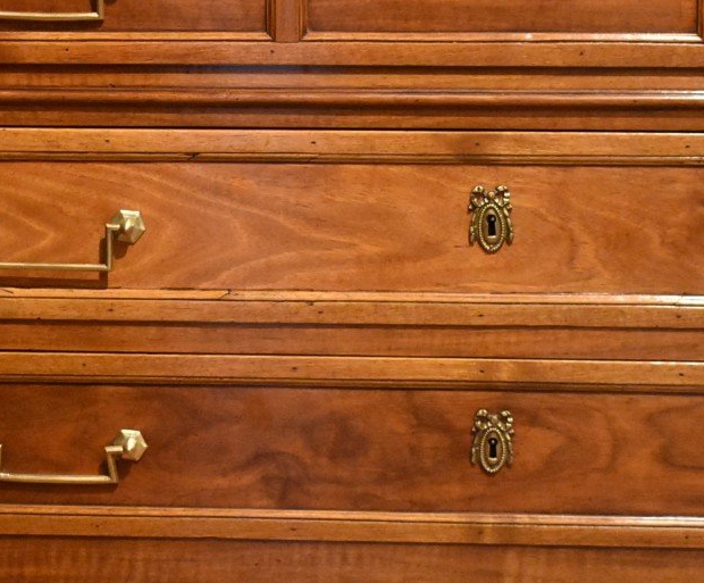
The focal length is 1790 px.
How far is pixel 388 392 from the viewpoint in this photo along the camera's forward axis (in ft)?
6.44

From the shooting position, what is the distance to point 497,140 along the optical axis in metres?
1.88

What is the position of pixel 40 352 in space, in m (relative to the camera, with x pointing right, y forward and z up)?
(-0.34, 1.95, -0.07)

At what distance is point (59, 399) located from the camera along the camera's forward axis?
77.7 inches

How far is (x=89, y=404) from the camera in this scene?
197 cm

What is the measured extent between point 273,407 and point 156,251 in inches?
8.5

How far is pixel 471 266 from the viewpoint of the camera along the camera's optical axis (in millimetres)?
1919

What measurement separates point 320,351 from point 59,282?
29cm

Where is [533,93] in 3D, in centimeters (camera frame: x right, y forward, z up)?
(19, 186, 20)

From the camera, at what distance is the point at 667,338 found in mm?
1931

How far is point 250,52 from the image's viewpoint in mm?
1848

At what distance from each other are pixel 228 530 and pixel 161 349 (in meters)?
0.22

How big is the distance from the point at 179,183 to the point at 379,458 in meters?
0.38

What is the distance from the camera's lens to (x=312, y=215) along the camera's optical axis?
6.25 ft

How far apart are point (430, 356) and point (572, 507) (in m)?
0.24

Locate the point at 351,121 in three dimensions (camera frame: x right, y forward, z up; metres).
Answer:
(0.00, 1.88, 0.18)

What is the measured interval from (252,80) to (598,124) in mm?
364

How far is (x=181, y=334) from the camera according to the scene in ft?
6.38
